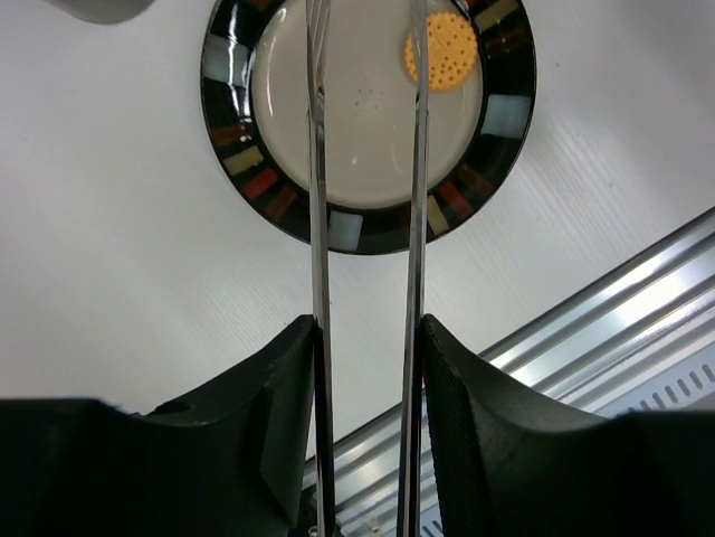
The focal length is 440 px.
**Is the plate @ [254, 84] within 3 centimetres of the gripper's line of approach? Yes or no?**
no

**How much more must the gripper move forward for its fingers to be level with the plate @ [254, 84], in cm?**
about 21.1 centimetres

